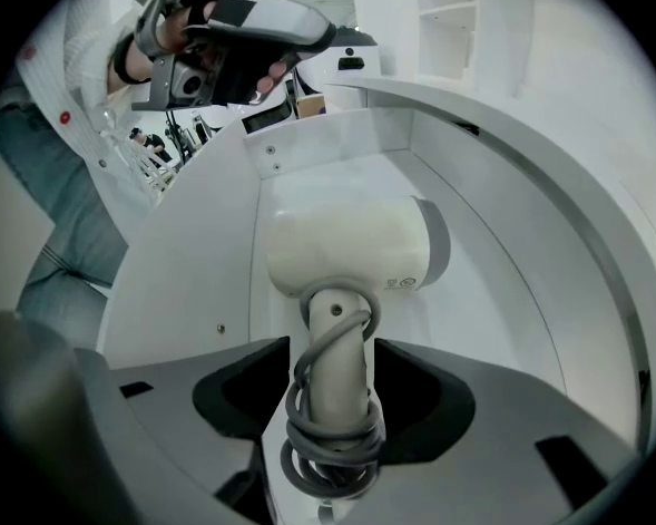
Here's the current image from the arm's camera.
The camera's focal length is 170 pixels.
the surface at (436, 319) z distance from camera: 13.3 cm
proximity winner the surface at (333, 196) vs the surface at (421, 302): The surface at (421, 302)
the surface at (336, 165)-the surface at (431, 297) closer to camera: The surface at (431, 297)
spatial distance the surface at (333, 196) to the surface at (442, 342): 21.5 cm
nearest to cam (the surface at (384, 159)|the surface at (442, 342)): The surface at (442, 342)
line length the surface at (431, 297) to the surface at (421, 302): 1.2 cm
